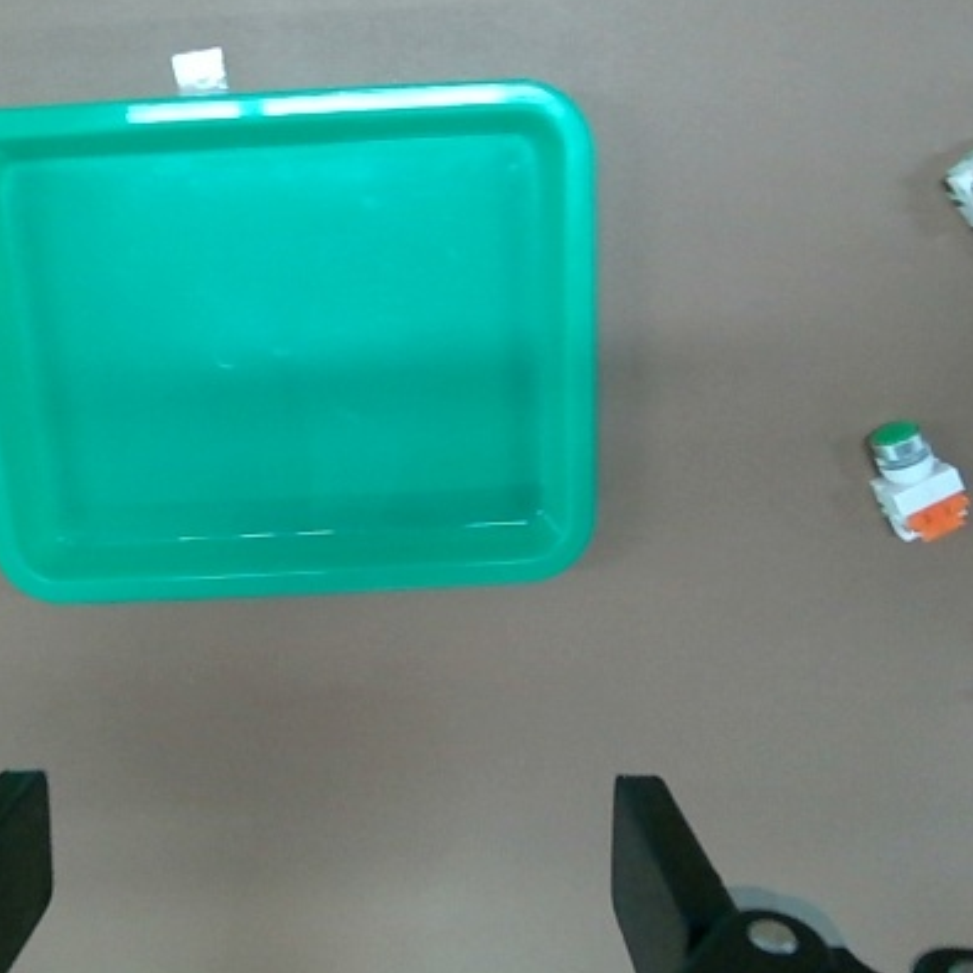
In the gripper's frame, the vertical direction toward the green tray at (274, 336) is up.
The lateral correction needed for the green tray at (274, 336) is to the left.
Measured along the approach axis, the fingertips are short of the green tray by 14.5 inches.
